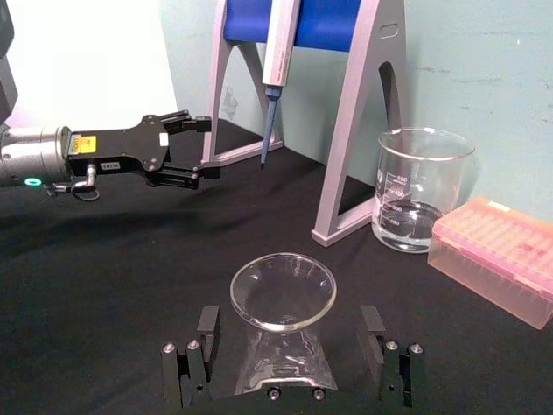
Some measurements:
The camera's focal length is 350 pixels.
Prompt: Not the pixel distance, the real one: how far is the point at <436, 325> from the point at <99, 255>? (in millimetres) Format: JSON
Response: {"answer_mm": 368}

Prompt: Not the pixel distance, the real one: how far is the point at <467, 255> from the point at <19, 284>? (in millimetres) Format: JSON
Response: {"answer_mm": 464}

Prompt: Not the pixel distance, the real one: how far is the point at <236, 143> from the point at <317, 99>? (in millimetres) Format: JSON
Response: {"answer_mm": 212}

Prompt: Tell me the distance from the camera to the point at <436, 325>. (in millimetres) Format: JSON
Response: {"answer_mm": 303}

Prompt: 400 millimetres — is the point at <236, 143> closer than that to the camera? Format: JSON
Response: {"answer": false}

